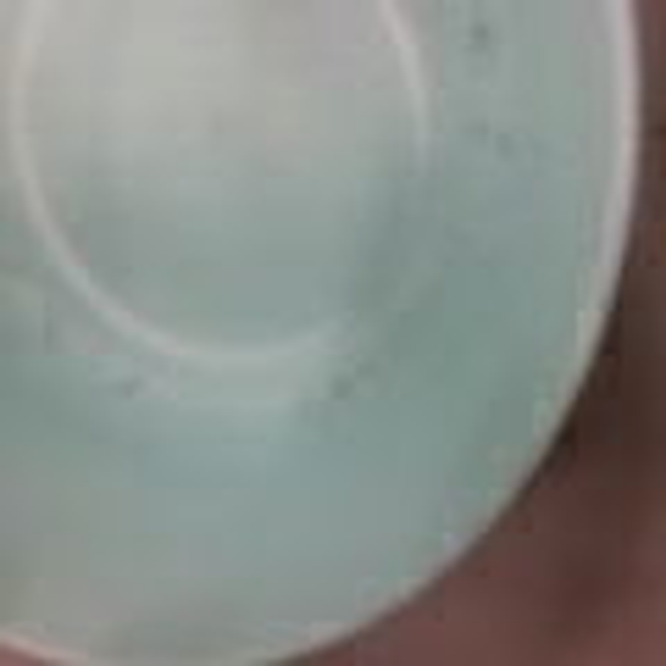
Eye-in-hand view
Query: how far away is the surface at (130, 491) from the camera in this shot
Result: 5.2 inches
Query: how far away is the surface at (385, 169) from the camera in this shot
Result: 5.1 inches
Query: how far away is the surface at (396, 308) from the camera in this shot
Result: 5.1 inches
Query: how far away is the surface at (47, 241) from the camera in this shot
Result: 5.7 inches
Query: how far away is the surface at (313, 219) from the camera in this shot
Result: 5.3 inches
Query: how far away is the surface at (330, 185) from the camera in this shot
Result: 5.2 inches
